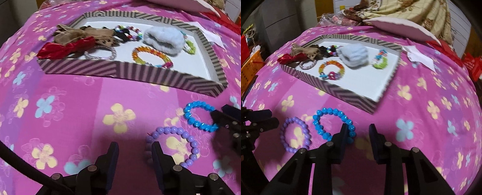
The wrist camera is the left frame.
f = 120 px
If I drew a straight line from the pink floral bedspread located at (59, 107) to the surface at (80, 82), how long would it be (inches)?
2.0

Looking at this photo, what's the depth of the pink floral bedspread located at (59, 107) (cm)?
16.6

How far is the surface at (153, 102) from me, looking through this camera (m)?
0.169

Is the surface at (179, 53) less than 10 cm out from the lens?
nope

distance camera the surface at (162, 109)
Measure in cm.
16.2

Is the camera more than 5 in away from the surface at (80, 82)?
yep

